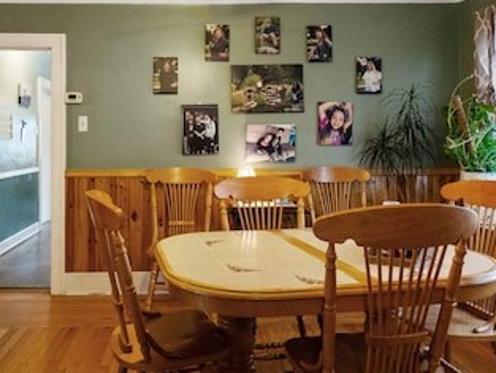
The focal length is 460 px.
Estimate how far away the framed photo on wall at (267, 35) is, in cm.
374.4
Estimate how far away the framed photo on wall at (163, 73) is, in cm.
373.4
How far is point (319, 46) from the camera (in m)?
3.75
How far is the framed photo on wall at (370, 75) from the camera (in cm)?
375.8
